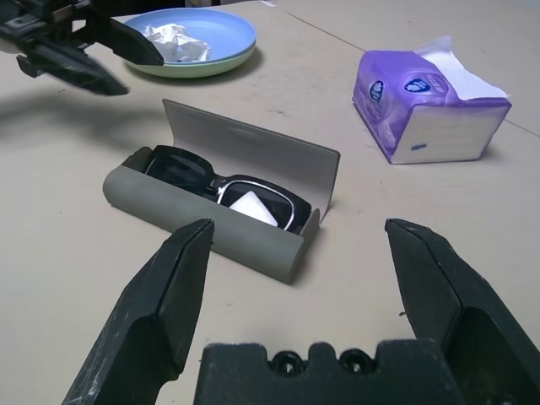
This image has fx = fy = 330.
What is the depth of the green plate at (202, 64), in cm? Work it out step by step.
Physical span ~ 13.0 cm
Opposite edges: (142, 71), (246, 59)
Span in the image = sqrt((246 - 142)**2 + (71 - 59)**2) = 105 px
Depth = focal length * physical span / span in the image = 330 * 13.0 / 105 = 40.9 cm
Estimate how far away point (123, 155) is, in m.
0.295
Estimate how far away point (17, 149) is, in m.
0.293
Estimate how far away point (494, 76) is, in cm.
47.3
